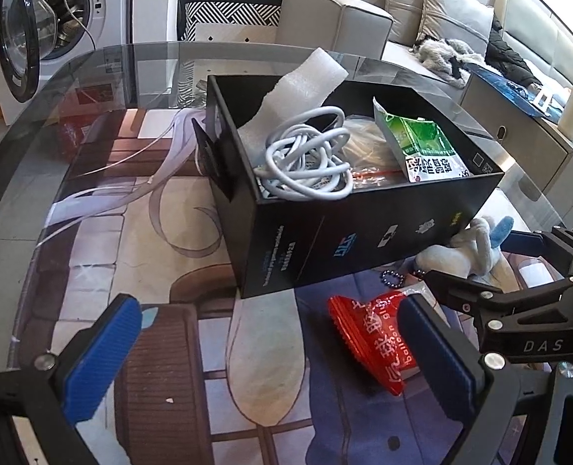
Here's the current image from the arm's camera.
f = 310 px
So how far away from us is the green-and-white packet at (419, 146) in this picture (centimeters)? About 17.6 centimeters from the camera.
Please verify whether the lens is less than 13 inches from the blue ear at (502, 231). yes
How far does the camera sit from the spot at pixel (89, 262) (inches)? Looks like 6.0 inches.
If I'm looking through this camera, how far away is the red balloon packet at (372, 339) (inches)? Roughly 5.4 inches from the viewpoint.
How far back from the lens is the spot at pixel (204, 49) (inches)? It's roughly 17.1 inches from the lens.
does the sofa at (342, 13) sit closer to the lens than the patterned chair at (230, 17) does yes
